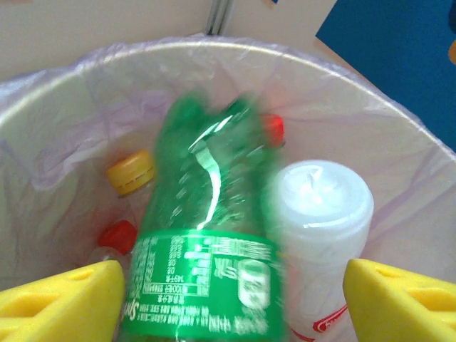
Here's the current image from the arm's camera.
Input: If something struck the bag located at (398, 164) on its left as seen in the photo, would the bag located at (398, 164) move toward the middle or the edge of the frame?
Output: the edge
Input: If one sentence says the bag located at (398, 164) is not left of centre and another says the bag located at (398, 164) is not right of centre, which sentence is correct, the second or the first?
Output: the first
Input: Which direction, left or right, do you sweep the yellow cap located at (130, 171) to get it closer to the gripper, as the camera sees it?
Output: right
